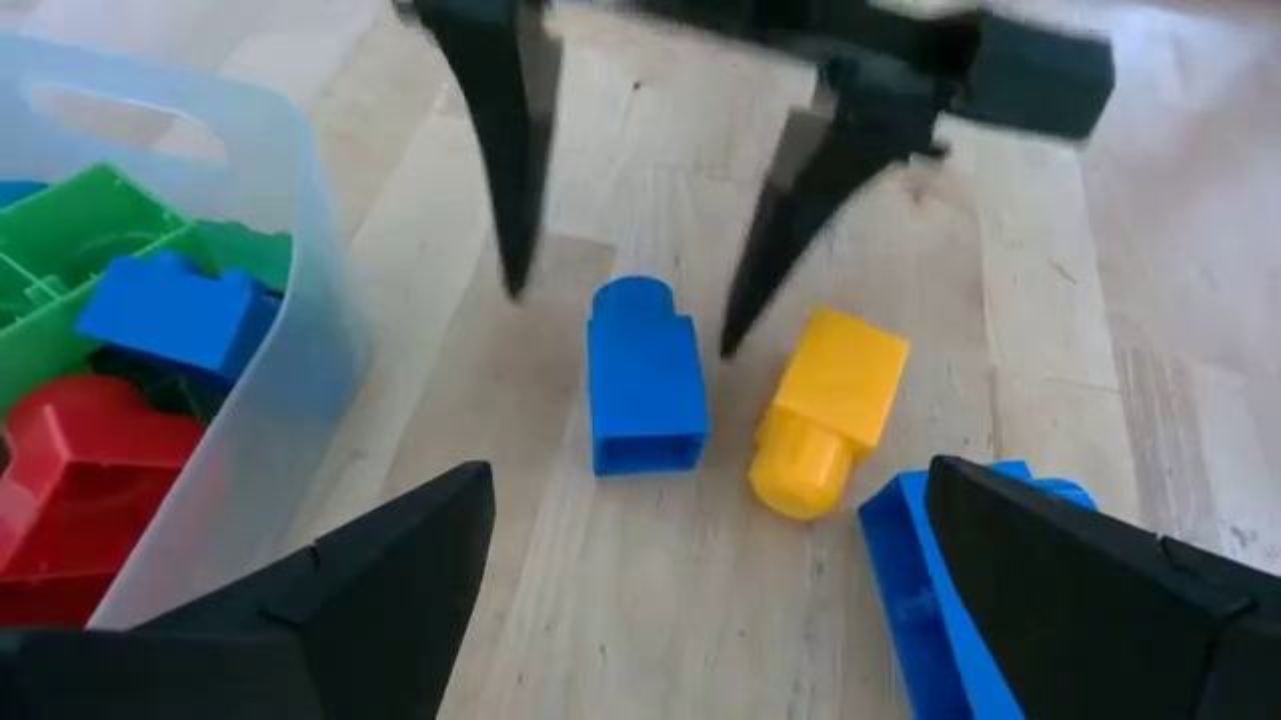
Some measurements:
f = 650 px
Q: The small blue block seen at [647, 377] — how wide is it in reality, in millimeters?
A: around 33 mm
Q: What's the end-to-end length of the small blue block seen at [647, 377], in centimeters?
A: around 6.2 cm
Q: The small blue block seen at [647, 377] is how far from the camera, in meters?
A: around 0.189 m
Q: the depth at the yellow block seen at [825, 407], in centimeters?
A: around 18.8 cm
